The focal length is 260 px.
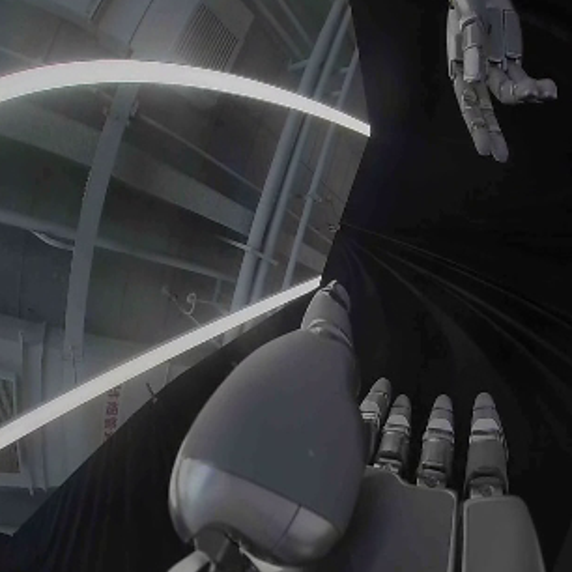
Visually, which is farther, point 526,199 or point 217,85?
point 217,85

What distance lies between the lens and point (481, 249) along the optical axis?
2.850ft

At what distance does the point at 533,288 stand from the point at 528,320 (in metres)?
0.109

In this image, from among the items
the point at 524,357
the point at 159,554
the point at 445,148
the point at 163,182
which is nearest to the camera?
the point at 159,554

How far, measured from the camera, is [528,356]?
0.606 meters

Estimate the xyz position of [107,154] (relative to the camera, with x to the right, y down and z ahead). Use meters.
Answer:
(-1.246, -0.736, 1.487)

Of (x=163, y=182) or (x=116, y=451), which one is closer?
(x=116, y=451)

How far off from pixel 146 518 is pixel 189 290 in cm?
200.6

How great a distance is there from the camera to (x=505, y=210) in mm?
786

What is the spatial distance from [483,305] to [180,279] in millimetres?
2336

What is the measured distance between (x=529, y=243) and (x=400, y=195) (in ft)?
2.226

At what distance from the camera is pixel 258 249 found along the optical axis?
7.555 feet

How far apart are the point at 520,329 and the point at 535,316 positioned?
88 millimetres

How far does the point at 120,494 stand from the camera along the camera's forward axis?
0.568 meters

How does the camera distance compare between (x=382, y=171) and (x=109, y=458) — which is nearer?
(x=109, y=458)

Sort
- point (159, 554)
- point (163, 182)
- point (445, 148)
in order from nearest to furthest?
point (159, 554) → point (445, 148) → point (163, 182)

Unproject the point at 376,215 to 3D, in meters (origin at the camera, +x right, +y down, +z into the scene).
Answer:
(0.486, -0.313, 1.323)

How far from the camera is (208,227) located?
2305 millimetres

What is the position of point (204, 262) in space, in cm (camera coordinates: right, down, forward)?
(-75.7, -17.9, 234.5)

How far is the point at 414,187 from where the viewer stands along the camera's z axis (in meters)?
1.185

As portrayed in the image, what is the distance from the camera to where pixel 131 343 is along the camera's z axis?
2.241 metres

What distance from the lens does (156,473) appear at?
62.2cm

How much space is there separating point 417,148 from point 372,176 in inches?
11.81
